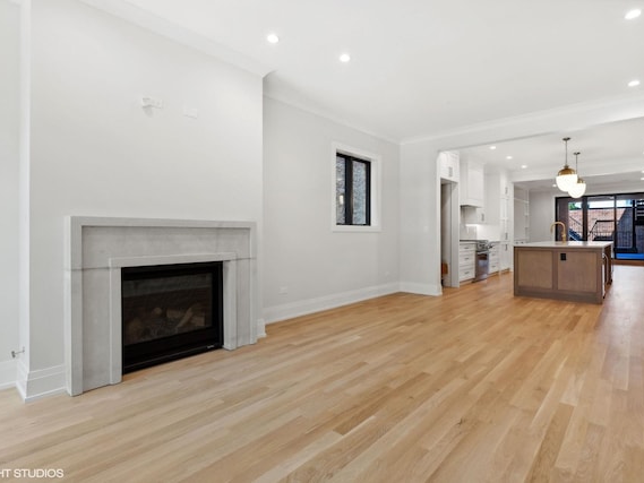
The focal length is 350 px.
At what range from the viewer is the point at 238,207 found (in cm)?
356

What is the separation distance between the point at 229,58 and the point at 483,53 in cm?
247

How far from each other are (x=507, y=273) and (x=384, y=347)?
25.0 feet

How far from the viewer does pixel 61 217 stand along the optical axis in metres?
2.55

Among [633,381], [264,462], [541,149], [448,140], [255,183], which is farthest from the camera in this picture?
[541,149]

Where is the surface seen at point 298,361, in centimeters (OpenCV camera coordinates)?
(-20, 102, 302)

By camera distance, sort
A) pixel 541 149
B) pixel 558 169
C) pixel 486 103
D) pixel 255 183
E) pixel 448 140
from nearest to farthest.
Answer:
pixel 255 183 → pixel 486 103 → pixel 448 140 → pixel 541 149 → pixel 558 169

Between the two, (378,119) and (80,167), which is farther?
(378,119)

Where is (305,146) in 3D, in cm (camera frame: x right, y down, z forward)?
(-22, -128, 477)

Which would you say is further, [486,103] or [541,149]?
[541,149]

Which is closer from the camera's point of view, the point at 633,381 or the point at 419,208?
the point at 633,381

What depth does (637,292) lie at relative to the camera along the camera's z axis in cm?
627

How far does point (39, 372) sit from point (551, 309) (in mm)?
5755

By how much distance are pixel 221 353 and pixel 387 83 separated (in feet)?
11.3

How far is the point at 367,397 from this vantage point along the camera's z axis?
2.33 meters

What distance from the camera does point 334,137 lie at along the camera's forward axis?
522 cm

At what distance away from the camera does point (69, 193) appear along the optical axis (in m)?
2.58

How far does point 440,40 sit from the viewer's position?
10.4ft

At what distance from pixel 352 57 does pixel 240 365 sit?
3.08 metres

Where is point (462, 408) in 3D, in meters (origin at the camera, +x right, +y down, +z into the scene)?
(0.87, 1.03, 2.15)

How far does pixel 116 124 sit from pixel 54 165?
1.74 feet

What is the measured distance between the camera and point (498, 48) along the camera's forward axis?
3.27m

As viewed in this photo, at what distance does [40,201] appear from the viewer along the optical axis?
2456 millimetres
